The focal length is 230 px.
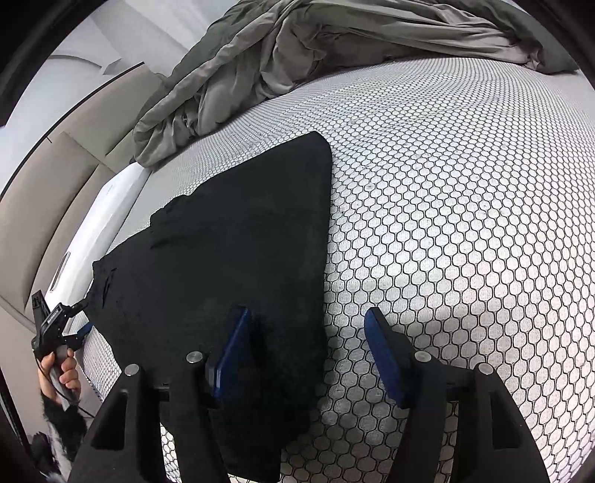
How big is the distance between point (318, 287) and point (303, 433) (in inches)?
3.87

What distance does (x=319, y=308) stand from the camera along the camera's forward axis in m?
0.147

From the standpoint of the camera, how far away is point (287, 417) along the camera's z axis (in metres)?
0.106

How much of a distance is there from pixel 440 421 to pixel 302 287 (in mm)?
119

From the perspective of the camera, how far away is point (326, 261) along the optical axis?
0.161m

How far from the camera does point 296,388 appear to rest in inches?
4.53

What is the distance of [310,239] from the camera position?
0.559 ft

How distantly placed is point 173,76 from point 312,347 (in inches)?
28.50

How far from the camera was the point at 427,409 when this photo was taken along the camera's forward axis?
4.5 centimetres

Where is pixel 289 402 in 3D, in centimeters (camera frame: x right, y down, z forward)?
(-0.7, 8.5, 11.1)

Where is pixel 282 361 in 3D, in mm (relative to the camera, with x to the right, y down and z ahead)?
(-12, 63, 121)

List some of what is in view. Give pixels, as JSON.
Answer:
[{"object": "pants", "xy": [231, 253]}, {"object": "beige headboard", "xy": [44, 193]}]

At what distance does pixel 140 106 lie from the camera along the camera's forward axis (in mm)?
486

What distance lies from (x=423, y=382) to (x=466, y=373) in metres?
0.022

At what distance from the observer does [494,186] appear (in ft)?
0.411
